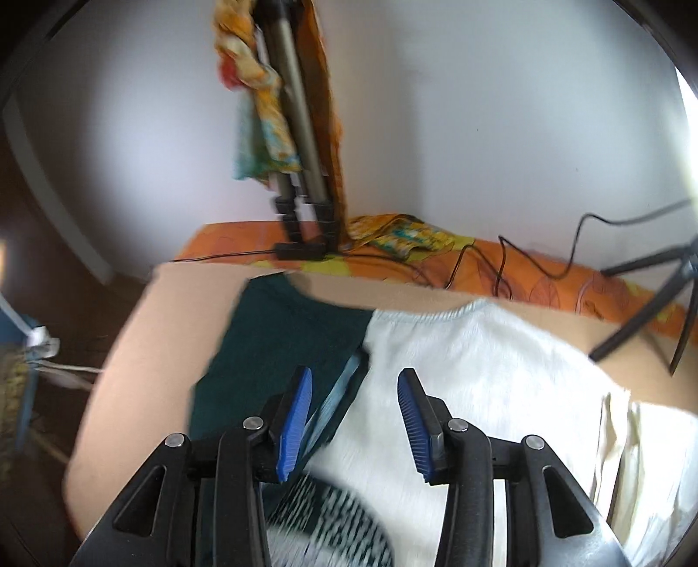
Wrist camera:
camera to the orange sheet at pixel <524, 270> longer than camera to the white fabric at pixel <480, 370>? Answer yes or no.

Yes

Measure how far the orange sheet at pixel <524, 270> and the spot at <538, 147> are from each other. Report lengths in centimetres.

About 14.7 centimetres

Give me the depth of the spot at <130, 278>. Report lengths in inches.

About 38.3 inches

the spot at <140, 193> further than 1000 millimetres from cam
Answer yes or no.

No

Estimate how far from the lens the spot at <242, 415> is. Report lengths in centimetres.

About 21.4 centimetres

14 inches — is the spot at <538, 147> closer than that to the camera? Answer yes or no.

Yes

